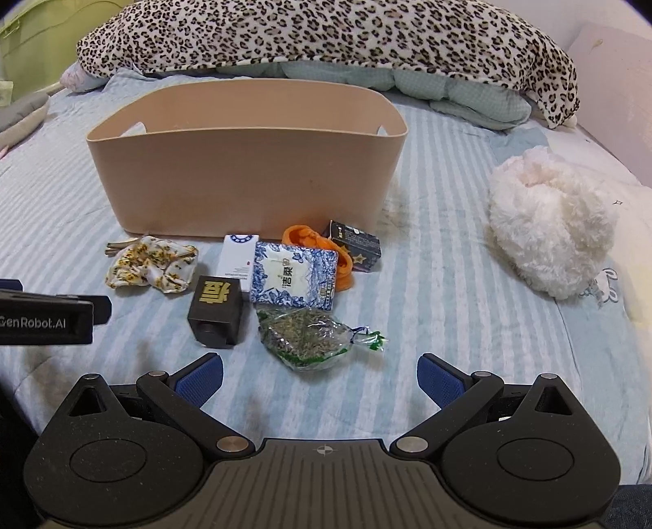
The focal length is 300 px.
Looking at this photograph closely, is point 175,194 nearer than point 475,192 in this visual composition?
Yes

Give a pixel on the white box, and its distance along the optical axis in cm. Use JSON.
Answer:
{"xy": [236, 260], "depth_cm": 24.7}

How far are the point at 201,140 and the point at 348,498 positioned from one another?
22.3 cm

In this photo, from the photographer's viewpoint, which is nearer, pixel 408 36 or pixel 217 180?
pixel 217 180

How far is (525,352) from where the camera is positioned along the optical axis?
236 mm

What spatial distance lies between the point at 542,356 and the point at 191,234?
0.36 metres

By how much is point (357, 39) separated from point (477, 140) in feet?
1.20

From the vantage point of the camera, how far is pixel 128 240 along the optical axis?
0.26 meters

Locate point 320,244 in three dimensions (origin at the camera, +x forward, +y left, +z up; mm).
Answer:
(243, 3, 33)

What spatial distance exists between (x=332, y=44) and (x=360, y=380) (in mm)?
732

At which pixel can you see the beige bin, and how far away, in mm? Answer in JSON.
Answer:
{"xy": [248, 179], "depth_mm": 221}

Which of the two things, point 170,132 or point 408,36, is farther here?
point 408,36

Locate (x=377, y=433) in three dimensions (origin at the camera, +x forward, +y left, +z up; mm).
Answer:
(190, -37, -101)

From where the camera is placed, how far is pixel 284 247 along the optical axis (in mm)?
228

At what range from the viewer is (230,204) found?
24.1cm

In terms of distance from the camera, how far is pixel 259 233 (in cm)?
26.9

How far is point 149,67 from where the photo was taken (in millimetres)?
622

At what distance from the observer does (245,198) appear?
0.777ft

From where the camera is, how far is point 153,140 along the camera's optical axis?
0.18 m
